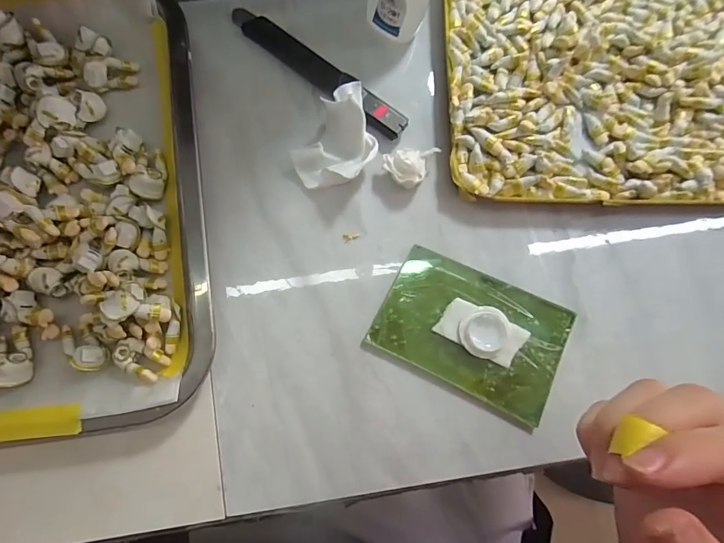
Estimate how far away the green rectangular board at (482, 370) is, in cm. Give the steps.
Edges: (390, 287), (556, 373)
Real size ≈ 10.6 cm
Size in the image = √((556 − 390)² + (373 − 287)²) = 187 px
Focal length ≈ 410 px
Distance from the camera = focal length × real size / size in the image = 410 × 10.6 / 187 = 23.2 cm
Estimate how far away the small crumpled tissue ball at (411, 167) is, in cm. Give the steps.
Edges: (383, 154), (435, 154)
Real size ≈ 3.1 cm
Size in the image = 435 − 383 = 52 px
Distance from the camera = focal length × real size / size in the image = 410 × 3.1 / 52 = 24.4 cm
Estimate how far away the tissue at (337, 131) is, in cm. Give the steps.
Edges: (321, 97), (346, 183)
Real size ≈ 5.2 cm
Size in the image = √((346 − 321)² + (183 − 97)²) = 90 px
Distance from the camera = focal length × real size / size in the image = 410 × 5.2 / 90 = 23.7 cm
